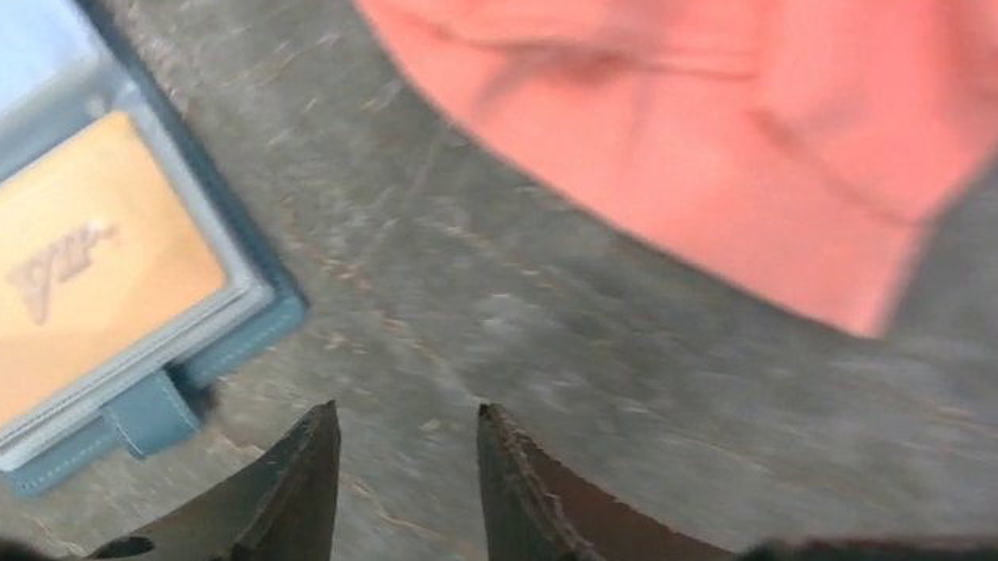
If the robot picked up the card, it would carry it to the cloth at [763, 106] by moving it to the right in the frame.
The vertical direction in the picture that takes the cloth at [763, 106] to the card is down.
